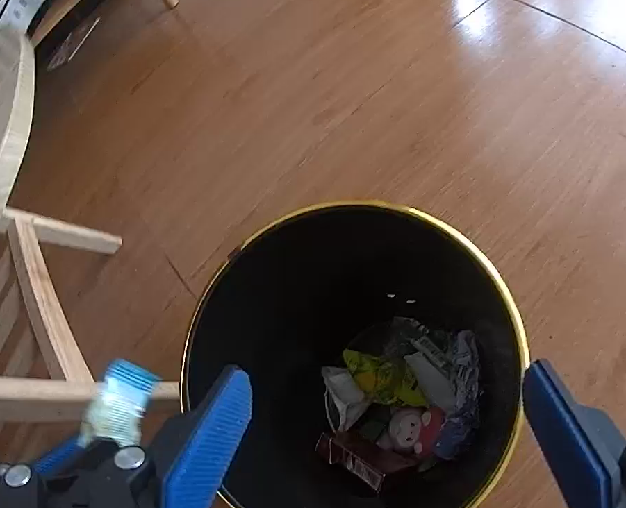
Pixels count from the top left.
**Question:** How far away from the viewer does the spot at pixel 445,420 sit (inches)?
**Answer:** Around 15.7 inches

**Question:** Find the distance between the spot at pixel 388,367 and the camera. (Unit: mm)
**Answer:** Around 435 millimeters

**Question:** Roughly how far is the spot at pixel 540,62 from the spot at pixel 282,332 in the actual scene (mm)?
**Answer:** Around 583 millimeters

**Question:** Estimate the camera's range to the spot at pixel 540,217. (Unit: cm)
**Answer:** Around 49.1 centimeters

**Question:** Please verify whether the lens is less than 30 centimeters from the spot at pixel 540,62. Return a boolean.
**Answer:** False

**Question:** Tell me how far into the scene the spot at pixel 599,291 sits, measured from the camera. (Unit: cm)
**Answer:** Around 42.8 centimeters

